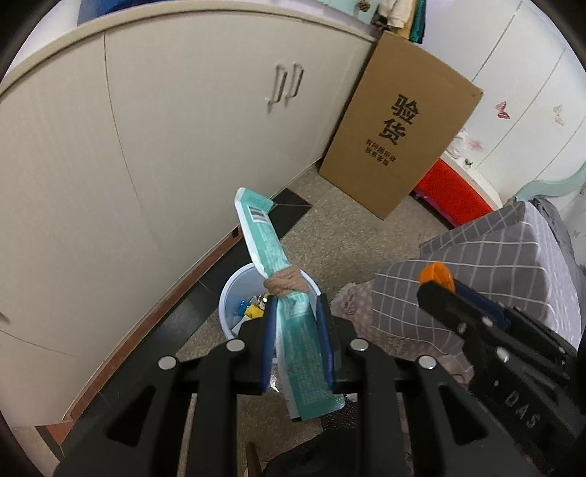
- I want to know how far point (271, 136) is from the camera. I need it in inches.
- Around 22.8 inches.
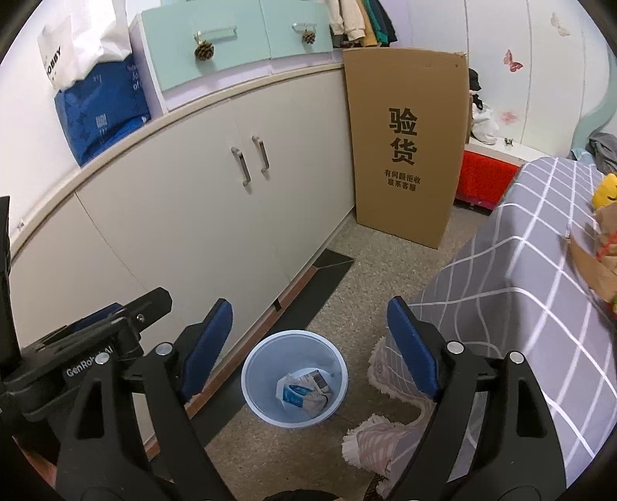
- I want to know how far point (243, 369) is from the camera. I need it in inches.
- Around 19.5 inches.
